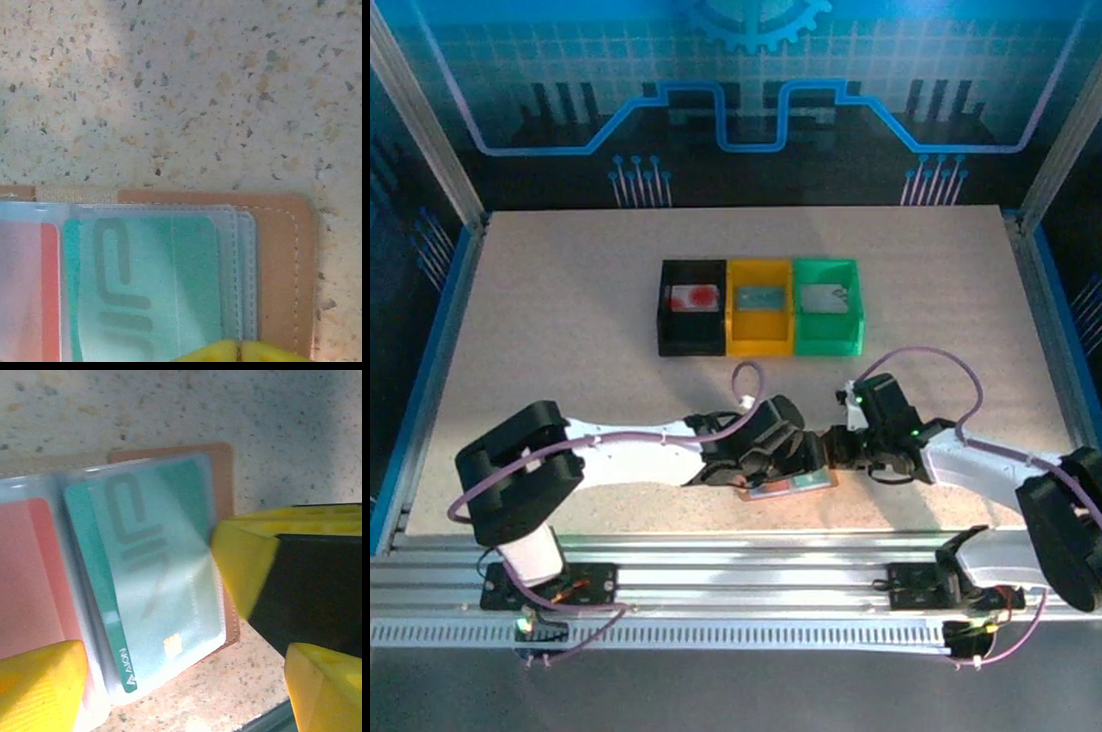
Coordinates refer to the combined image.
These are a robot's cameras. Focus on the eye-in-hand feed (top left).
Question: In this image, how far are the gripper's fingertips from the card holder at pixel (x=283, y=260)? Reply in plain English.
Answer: Measured at the fingertips, my distance to the card holder at pixel (x=283, y=260) is 26 millimeters.

